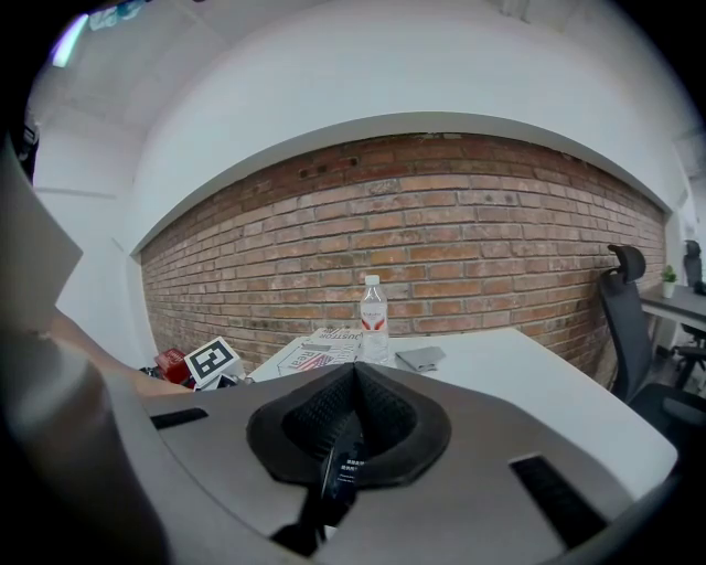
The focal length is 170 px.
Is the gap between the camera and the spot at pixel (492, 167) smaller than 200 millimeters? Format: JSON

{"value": false}

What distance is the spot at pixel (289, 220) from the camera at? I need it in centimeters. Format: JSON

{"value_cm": 59.7}

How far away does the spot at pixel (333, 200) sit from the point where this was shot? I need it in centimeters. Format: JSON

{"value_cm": 55.2}

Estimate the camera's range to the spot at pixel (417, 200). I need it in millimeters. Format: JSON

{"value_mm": 492}

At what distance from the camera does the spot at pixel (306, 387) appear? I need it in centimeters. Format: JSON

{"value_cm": 7.4}

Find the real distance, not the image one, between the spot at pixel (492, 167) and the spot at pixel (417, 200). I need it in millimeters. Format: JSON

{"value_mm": 320}

